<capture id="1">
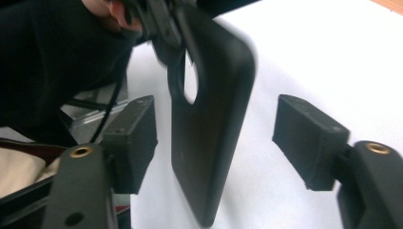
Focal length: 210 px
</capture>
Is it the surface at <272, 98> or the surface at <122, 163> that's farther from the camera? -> surface at <272, 98>
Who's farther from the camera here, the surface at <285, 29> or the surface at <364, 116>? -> surface at <285, 29>
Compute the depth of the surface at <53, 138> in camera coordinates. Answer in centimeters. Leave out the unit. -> 41.2
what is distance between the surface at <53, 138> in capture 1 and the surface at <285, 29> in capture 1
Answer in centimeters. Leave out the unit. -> 50.6
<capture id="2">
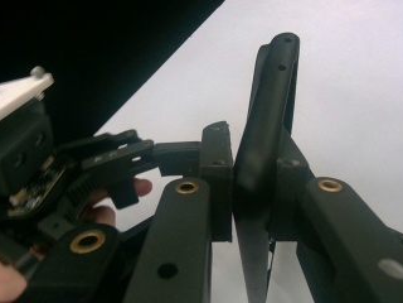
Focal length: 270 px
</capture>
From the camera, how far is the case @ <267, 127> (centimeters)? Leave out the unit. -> 8.7
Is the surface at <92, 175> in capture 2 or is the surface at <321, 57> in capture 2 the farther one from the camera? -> surface at <321, 57> in capture 2
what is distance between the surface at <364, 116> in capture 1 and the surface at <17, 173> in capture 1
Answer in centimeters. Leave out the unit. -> 45.1
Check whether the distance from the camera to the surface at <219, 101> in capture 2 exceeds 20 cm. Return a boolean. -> true
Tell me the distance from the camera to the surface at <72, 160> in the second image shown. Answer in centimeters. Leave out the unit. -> 17.6
